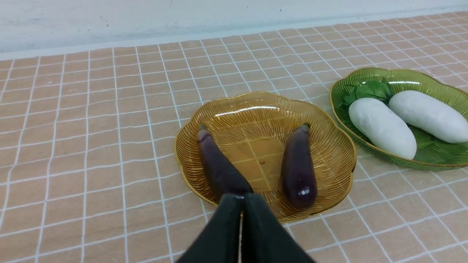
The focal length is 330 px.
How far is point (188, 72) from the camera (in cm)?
65.0
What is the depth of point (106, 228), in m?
0.40
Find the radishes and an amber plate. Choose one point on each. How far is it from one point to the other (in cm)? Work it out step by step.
Radishes: pixel (382, 128), depth ≈ 49.7 cm
Amber plate: pixel (256, 106), depth ≈ 52.4 cm
Offset across the image ≈ 19.0 cm
Depth offset = 52.4 - 49.7 = 2.7 cm
Total distance = √(offset across the image² + depth offset²) = √(19.0² + 2.7²) = 19.2 cm
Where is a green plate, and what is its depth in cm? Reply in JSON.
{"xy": [438, 83], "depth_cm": 59.1}
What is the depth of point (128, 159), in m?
0.48
